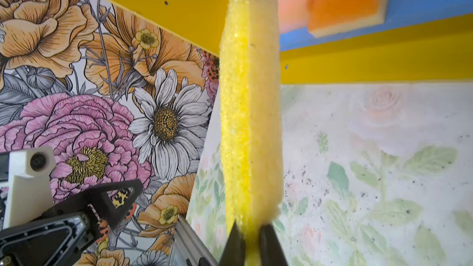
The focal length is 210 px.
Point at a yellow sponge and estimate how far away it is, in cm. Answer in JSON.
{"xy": [250, 41], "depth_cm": 8.0}
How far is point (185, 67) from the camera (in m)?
0.710
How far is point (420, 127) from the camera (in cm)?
25.4
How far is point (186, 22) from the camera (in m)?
0.353
